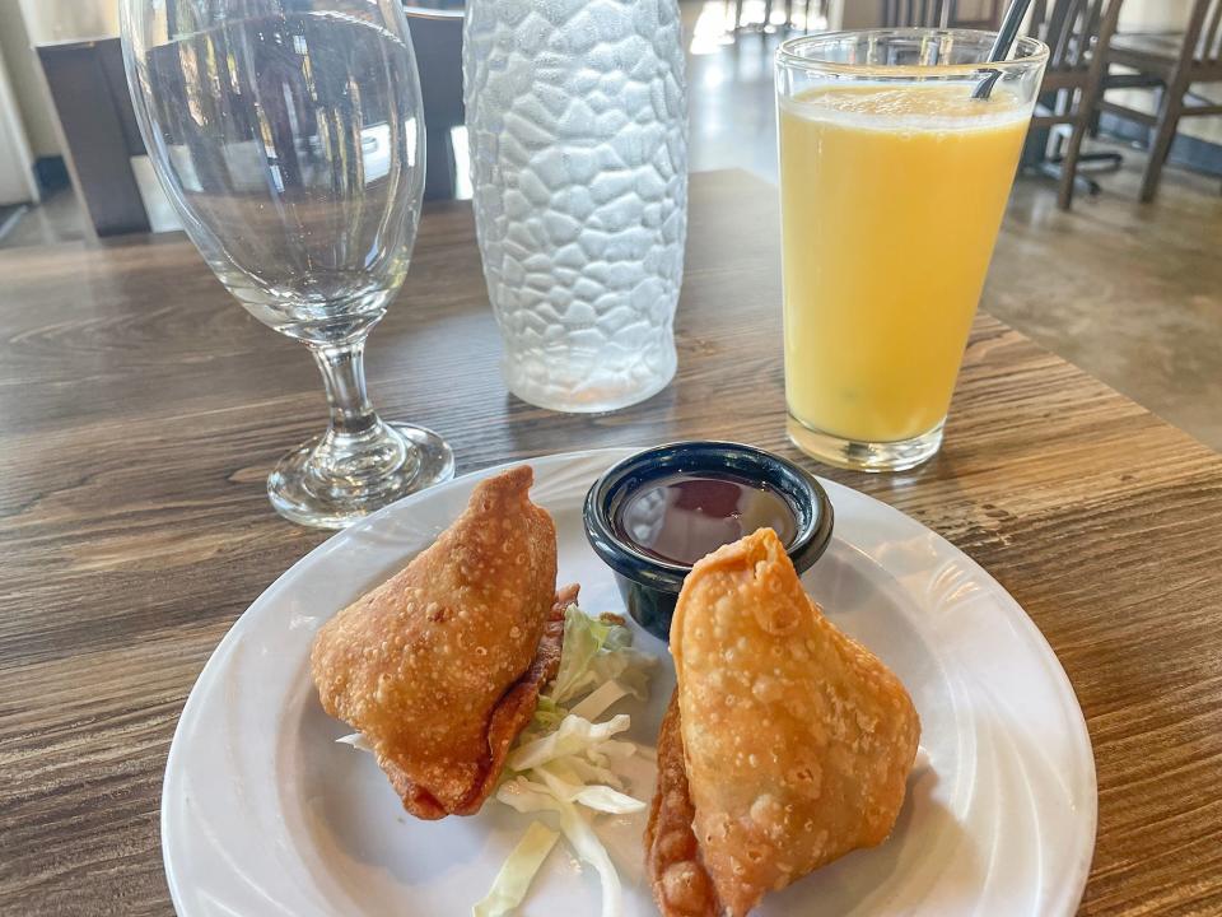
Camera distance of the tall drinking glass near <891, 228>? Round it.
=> Estimated at 39 centimetres.
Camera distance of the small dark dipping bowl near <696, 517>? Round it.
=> Estimated at 36 centimetres.
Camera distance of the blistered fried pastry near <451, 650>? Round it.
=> Estimated at 31 centimetres.
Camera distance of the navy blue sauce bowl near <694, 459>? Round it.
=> Estimated at 38 centimetres.
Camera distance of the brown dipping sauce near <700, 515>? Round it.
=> Estimated at 36 centimetres.
